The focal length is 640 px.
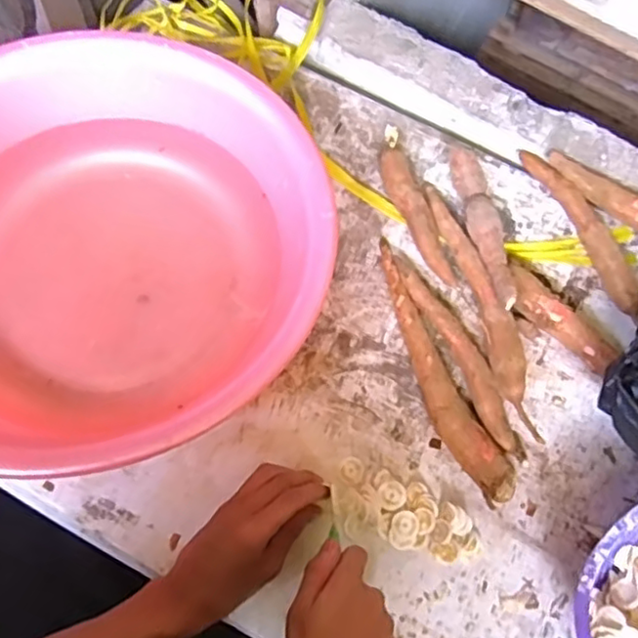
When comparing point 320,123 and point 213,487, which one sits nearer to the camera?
point 213,487

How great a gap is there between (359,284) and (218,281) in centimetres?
14.2

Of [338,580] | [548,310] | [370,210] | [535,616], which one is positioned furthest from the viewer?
[370,210]

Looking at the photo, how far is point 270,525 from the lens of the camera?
49.5cm

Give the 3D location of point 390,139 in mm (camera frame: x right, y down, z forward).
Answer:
(78, -195, 693)

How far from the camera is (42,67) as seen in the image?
24.76 inches

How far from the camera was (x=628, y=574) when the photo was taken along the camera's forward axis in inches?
20.38

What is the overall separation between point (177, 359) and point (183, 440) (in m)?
0.152

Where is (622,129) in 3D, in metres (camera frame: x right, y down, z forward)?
(0.725, -0.452, 1.505)

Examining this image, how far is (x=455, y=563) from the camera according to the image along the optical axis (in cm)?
53.7

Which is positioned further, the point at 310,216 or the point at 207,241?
the point at 207,241

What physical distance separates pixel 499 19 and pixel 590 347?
3.996 ft

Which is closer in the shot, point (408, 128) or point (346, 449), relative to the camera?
point (346, 449)

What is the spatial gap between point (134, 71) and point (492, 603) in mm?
597

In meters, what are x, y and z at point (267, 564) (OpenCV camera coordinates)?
(-0.042, 0.198, 0.511)

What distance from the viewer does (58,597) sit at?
56.4cm

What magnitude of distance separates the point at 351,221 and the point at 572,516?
36.4 centimetres

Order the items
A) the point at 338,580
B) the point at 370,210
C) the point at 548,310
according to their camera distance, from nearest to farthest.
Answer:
the point at 338,580 < the point at 548,310 < the point at 370,210

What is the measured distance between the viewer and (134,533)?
0.554m

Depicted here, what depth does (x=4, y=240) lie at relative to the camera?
2.050 feet

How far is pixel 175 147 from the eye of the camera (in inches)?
26.24

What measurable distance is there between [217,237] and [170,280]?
0.209 feet

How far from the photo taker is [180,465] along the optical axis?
1.875 feet
